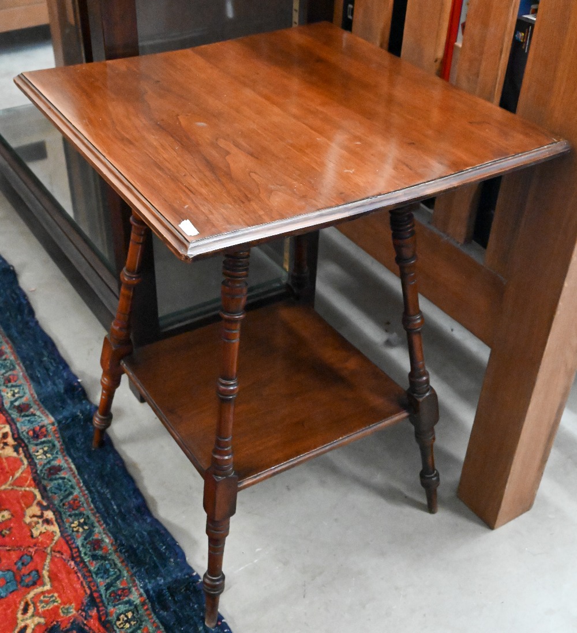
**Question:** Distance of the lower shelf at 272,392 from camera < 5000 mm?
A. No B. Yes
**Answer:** B.

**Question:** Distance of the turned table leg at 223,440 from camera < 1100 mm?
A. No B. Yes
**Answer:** A.

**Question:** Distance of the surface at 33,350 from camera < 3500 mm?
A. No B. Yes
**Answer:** B.

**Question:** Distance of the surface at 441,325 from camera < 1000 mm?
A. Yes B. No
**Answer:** B.

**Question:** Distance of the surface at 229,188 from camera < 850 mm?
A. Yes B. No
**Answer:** B.

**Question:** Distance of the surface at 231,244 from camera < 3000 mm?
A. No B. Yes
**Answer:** B.

